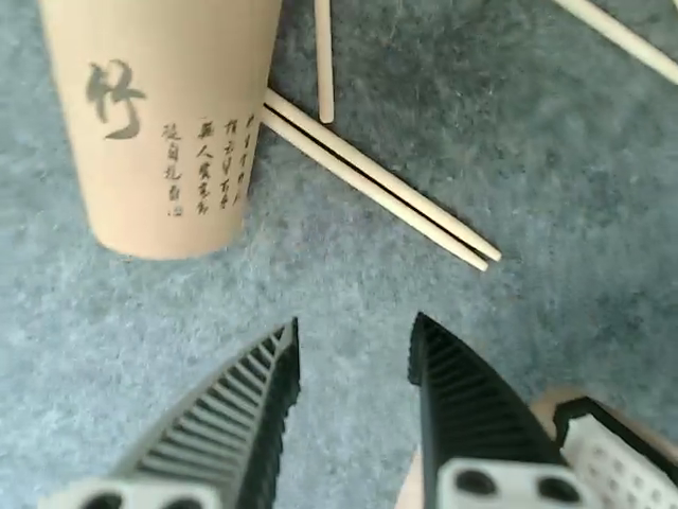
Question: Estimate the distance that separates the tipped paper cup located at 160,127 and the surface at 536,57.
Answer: 5.3 in

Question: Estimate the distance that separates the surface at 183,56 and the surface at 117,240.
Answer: 2.6 in

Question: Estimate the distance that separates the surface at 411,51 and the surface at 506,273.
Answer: 3.7 in

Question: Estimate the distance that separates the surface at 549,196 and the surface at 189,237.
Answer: 5.4 in

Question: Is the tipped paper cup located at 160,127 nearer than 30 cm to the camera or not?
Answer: yes

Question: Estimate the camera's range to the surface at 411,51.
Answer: 7.1 in

